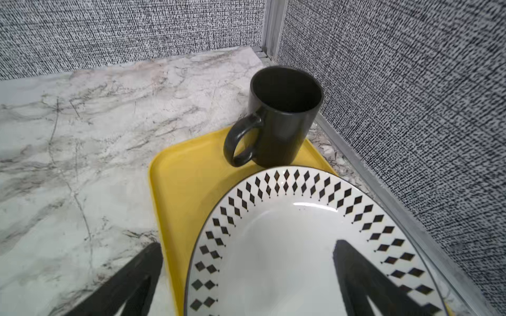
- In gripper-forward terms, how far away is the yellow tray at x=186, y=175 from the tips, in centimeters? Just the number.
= 13.3
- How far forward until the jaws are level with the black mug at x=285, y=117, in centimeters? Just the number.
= 11.2
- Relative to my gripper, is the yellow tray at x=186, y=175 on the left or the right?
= left
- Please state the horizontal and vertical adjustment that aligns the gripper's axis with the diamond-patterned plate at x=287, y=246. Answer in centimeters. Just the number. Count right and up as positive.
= [4.2, -7.6]
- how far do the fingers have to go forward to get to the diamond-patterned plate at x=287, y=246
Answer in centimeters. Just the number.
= 6.3
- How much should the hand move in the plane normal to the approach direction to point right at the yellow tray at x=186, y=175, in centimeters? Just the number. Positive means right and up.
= [-8.1, -4.0]
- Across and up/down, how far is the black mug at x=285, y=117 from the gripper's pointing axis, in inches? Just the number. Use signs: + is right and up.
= [1.5, 1.5]
